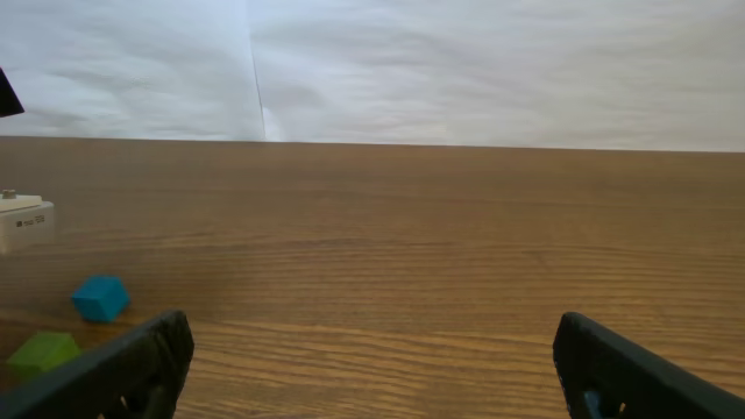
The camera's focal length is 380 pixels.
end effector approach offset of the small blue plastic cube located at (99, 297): 16.4 centimeters
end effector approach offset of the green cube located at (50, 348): 11.0 centimeters
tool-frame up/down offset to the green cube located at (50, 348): 13.4 centimeters down
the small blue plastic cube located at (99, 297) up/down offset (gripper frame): 13.5 centimeters down
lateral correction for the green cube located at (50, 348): Left
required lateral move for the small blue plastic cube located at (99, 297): Left
